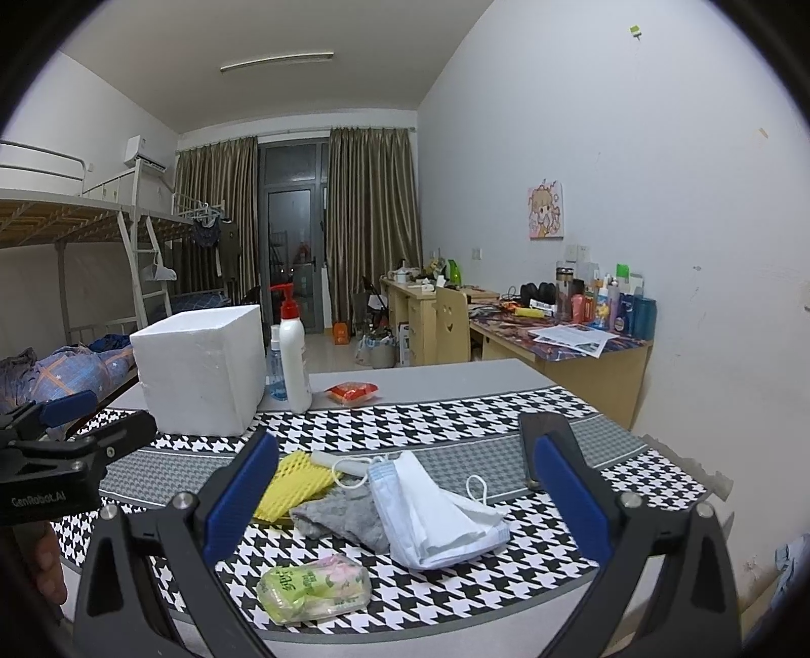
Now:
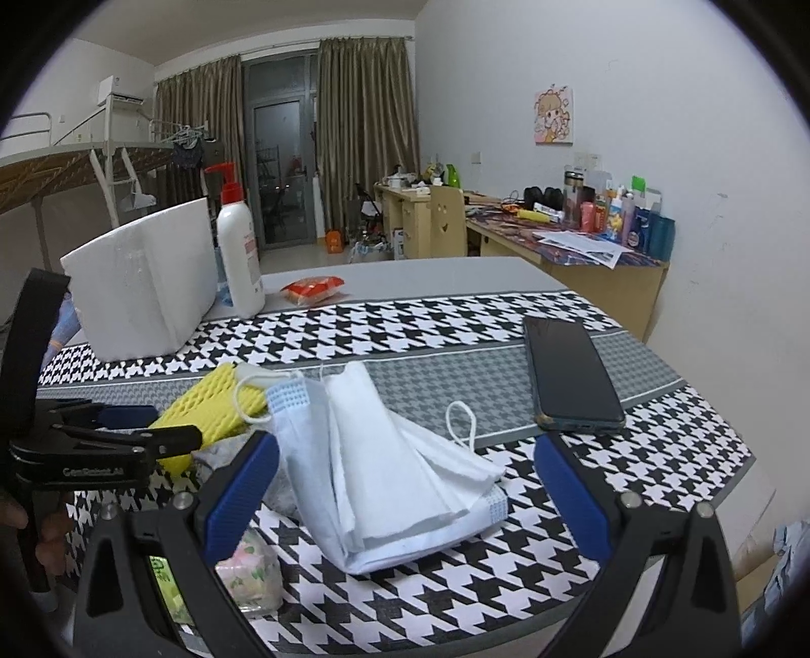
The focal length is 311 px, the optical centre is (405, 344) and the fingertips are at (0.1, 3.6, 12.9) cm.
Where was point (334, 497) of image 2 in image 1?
[411, 524]
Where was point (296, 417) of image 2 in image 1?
[390, 482]
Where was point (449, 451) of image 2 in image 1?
[471, 502]
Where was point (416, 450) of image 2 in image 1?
[451, 501]
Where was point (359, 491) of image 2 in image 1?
[423, 520]
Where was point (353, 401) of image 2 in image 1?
[409, 474]
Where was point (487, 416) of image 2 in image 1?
[493, 484]
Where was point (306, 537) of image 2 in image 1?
[381, 560]
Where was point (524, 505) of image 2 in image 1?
[520, 535]
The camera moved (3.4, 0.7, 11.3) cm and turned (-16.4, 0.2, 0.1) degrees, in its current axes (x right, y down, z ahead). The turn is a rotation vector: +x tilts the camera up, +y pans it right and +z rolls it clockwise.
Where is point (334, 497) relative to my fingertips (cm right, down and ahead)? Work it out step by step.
In image 1: (411, 524)
Lens distortion: too large to triangulate
Depth ~ 11.4 cm
Right of the camera ~ -2.9 cm
Down from the camera ~ 6.3 cm
From the fingertips = (right, down, depth) - fingertips = (-2.9, 6.3, 11.4) - (0.1, 3.6, 12.9) = (-3.0, 2.7, -1.5) cm
Between the fingers? no
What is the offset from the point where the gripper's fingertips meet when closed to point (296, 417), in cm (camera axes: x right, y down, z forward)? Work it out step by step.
In image 1: (390, 482)
Lens distortion: small
With the camera's turn undone = (390, 482) rotated by (16.4, -0.2, -0.1) degrees = (390, 385)
Parallax in x = 390 - 296 = 94 px
Pixels from centre = 390 - 405 = -15 px
Depth = (focal length * move right - pixels from centre * move ahead) / parallax = (311 * 3.4 - (-15) * 11.3) / 94 = (1057.4 - (-169.5)) / 94 = 1226.9 / 94 = 13.1 cm
Right of the camera ~ -4.9 cm
Down from the camera ~ 3.3 cm
From the fingertips = (right, down, depth) - fingertips = (-4.9, 3.3, 13.1) - (0.1, 3.6, 12.9) = (-5.0, -0.3, 0.2) cm
Between the fingers? maybe
